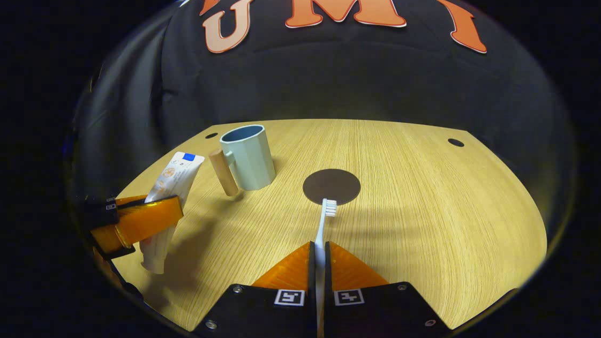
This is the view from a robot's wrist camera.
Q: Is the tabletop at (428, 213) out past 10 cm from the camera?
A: yes
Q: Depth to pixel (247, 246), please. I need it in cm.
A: Its depth is about 18.9 cm.
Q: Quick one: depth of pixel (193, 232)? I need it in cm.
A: Approximately 21.3 cm.
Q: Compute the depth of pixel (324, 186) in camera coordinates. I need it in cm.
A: Around 26.6 cm.
